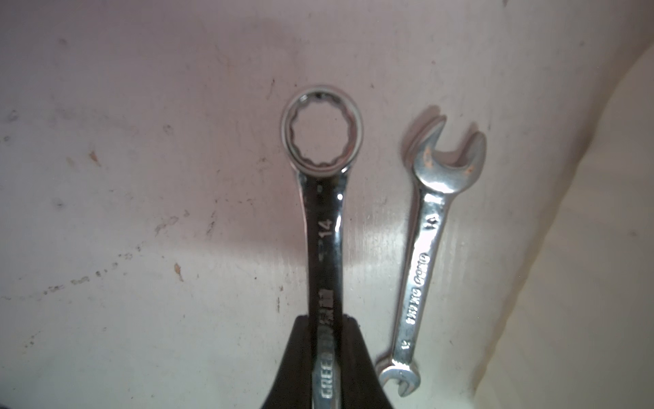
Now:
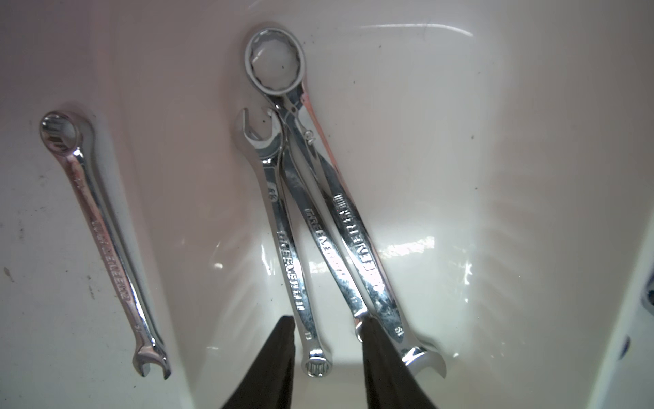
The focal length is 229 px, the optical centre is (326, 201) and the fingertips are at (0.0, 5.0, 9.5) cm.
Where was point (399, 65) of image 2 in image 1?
out of view
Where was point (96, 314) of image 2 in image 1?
[274, 328]
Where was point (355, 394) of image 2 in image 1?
out of view
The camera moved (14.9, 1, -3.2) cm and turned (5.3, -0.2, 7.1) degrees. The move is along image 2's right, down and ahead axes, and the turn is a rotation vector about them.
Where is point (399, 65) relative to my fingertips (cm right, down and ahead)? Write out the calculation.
Match in image 1: out of view, so can't triangulate
Estimated depth ≈ 11.4 cm
Right of the camera ≈ 3.6 cm
Down from the camera ≈ -6.4 cm
Offset = (right, down, depth) − fingertips = (3.6, -6.4, 11.4) − (0.0, 5.0, 9.5) = (3.6, -11.4, 1.9) cm
Between the fingers? no
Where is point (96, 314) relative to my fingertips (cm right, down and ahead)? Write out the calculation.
Match in image 1: (274, 328)
Lens distortion: small
With the camera's turn undone = (274, 328) rotated by (-5.3, 0.2, -7.1) degrees = (290, 363)
Shift in x = 290 − 96 = 194 px
Pixels from centre = 290 − 326 = -36 px
Depth = (focal length × move right − pixels from centre × move ahead) ÷ shift = (229 × 14.9 − (-36) × (-3.2)) ÷ 194 = (3412.1 − 115.2) ÷ 194 = 3296.9 ÷ 194 = 17.0 cm
Right of the camera ≈ -17.2 cm
Down from the camera ≈ 7.9 cm
Offset = (right, down, depth) − fingertips = (-17.2, 7.9, 17.0) − (0.0, 5.0, 9.5) = (-17.2, 2.9, 7.5) cm
Between the fingers? no
